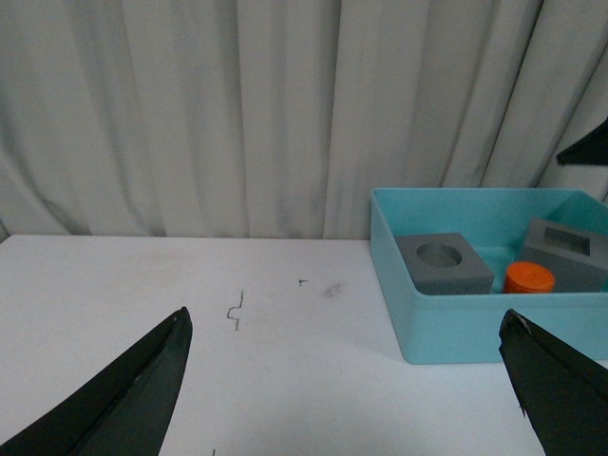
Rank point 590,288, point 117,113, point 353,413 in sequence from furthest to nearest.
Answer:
point 117,113 > point 590,288 > point 353,413

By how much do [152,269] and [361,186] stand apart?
1.053ft

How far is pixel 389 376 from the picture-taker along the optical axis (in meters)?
0.389

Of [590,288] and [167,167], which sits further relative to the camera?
[167,167]

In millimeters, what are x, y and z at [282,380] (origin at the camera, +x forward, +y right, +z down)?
(384, -22, 149)

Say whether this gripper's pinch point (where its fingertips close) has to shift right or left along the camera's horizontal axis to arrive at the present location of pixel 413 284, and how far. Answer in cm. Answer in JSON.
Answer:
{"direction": "right", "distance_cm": 10.4}

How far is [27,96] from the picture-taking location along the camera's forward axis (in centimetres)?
47.7

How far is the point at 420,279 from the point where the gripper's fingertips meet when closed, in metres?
0.313

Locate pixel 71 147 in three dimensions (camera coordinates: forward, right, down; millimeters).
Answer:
(502, -310, -115)

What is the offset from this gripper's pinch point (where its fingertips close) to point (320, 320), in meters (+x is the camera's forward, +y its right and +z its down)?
(0.355, 0.011, 0.083)

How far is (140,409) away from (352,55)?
441 mm

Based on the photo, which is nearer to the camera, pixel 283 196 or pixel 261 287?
pixel 261 287

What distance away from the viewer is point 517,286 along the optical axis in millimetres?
422

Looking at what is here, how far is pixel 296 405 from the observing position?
0.361 m

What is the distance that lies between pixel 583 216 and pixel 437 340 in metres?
0.334

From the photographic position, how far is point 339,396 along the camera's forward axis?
1.211 ft

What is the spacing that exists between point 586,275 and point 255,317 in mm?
386

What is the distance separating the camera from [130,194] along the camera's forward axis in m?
0.562

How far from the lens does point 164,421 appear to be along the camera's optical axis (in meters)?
0.087

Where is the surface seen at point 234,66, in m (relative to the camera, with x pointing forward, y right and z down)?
(0.460, -0.085, -0.203)

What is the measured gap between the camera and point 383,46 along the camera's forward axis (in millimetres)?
433

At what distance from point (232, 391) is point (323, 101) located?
0.353 m

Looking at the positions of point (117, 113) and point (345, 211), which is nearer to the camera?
point (117, 113)

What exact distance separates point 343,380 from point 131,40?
1.442 ft

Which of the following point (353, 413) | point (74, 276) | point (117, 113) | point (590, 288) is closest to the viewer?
point (353, 413)

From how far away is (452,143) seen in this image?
521 millimetres

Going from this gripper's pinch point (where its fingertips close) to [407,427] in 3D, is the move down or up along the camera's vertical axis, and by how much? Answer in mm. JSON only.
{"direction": "down", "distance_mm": 154}
